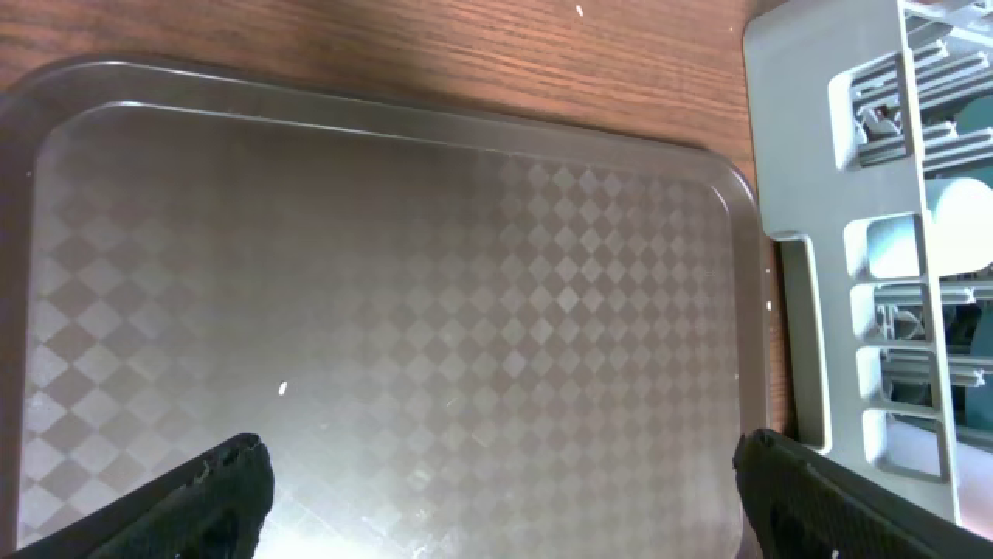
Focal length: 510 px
How far is the brown tray at (432, 292) from the end effector fingertips? No need to be exact.
The gap is 173 mm.
